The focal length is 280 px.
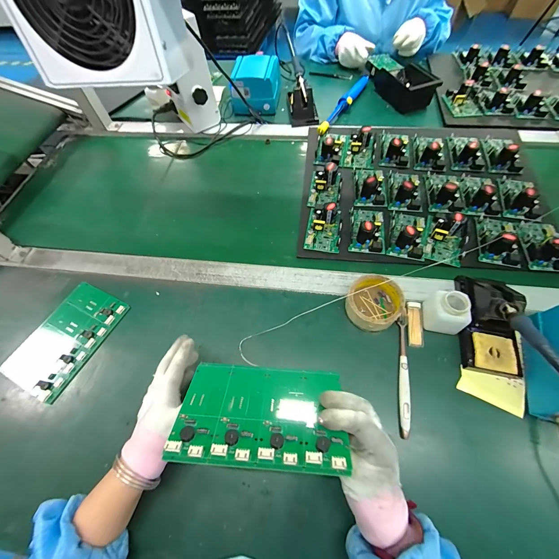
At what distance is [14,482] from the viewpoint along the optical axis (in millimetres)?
380

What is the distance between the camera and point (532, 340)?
33.8cm

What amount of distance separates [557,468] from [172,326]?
58.2 cm

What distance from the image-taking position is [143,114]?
2.887 ft

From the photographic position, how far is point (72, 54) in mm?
289

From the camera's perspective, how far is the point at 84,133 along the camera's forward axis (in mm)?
833

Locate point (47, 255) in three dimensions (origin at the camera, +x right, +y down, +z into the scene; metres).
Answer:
(-0.493, -0.050, 0.585)

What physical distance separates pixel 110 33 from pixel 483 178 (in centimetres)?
72.2

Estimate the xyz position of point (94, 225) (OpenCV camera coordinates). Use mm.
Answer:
(-429, -125, 641)

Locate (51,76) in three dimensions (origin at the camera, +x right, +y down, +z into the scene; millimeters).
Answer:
(-248, -220, 299)

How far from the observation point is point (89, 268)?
1.814ft

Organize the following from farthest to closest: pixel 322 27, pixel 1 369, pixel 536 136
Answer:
pixel 322 27
pixel 536 136
pixel 1 369

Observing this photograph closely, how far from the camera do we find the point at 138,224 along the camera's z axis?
624 millimetres

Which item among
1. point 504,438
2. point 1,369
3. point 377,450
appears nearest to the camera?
point 377,450

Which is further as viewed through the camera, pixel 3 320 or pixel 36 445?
pixel 3 320

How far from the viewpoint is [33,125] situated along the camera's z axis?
2.352 ft

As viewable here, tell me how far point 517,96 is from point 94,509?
121.0 centimetres

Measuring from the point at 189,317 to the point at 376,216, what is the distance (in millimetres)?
430

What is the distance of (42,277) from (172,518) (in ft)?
1.66

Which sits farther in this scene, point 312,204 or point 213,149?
point 213,149

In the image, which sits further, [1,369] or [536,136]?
[536,136]

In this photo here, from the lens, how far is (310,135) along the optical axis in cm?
72.8

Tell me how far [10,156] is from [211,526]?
0.91m
